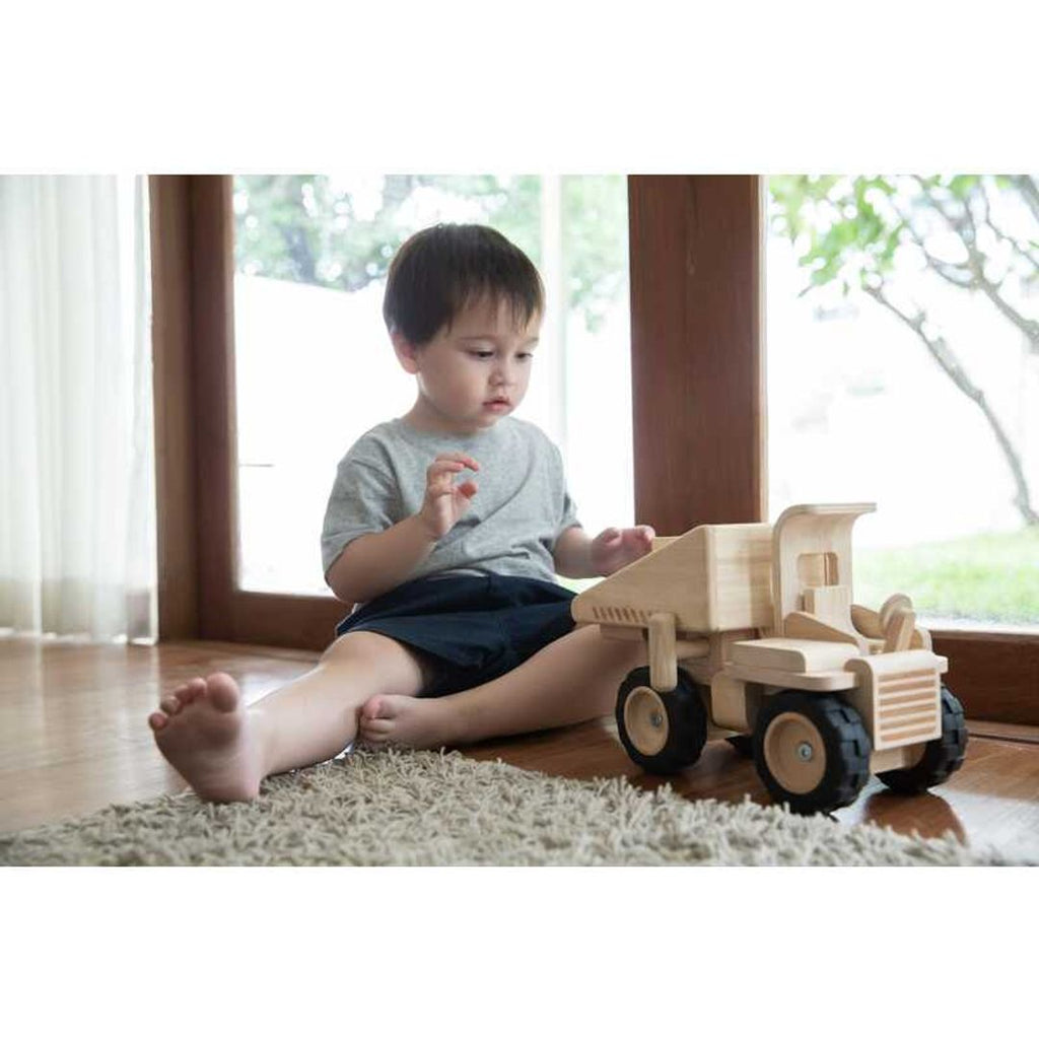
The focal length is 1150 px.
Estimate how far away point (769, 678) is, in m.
0.909
